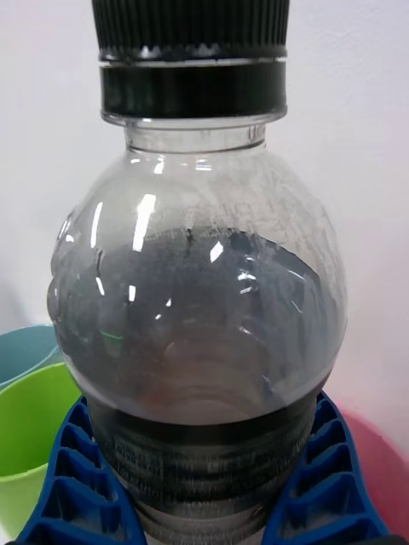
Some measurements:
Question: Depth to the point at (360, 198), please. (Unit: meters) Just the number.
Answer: 0.242

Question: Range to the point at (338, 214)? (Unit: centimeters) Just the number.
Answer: 25.7

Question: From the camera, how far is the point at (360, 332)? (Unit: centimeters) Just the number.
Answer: 28.3

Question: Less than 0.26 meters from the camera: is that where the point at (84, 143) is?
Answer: no

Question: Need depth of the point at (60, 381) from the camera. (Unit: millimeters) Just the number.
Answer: 430

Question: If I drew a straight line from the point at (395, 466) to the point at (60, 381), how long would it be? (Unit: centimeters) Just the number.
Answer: 37.4

